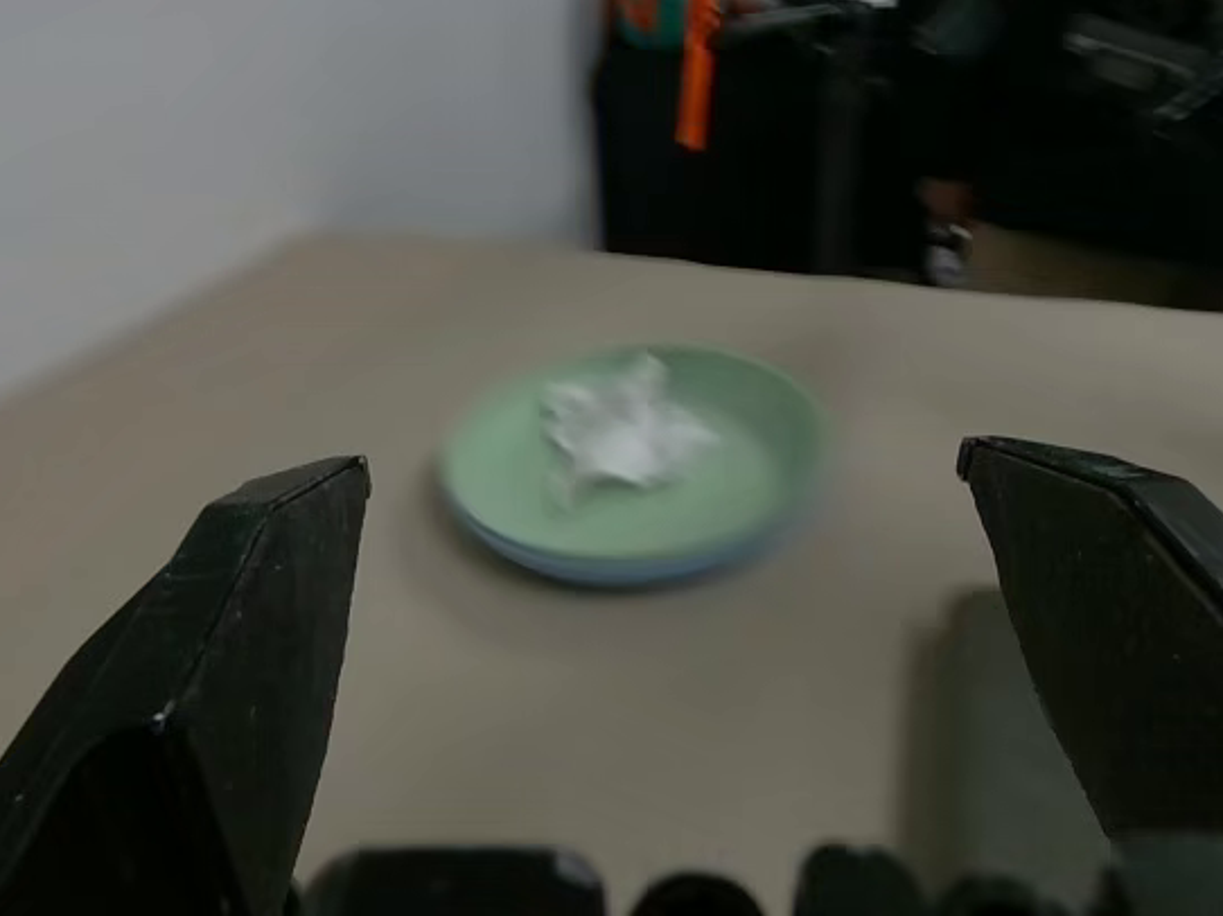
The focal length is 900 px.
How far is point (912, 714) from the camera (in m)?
0.315
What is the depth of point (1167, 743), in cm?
6.9
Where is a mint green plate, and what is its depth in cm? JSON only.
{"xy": [752, 481], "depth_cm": 41.9}
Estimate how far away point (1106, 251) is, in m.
0.889
